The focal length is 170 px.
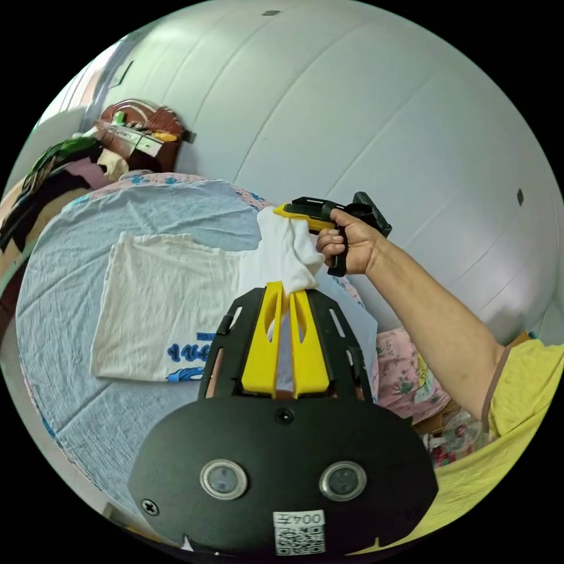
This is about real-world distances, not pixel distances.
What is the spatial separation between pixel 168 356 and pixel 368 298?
1277 millimetres

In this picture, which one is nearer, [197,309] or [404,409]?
[197,309]

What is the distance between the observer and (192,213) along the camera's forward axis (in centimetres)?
52.9

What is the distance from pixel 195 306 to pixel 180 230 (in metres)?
0.281

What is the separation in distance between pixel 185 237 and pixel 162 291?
19.3cm

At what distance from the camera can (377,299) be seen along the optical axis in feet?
3.803

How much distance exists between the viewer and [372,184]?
76.6 centimetres

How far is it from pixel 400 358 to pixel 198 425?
1372 millimetres

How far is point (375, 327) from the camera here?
751mm

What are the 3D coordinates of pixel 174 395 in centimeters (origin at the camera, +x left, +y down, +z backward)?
(19.9, 19.5, -22.3)

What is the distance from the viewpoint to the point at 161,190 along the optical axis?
490 millimetres

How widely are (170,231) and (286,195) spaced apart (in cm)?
76.7

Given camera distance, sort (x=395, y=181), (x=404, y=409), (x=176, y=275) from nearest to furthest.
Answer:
(x=176, y=275), (x=395, y=181), (x=404, y=409)

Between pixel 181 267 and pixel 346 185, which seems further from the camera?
pixel 346 185

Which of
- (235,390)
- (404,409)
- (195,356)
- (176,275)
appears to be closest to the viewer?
(235,390)

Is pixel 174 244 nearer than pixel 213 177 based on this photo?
Yes

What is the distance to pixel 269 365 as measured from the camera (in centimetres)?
6.8

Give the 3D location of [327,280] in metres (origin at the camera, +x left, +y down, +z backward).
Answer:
(-0.204, -0.033, -0.750)

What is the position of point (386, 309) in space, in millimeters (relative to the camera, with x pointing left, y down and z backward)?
(-830, 174, -1174)

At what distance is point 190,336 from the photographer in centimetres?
30.3

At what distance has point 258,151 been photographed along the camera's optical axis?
2.687 feet

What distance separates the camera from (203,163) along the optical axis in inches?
36.61

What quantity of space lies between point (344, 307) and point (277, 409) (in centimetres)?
70.0
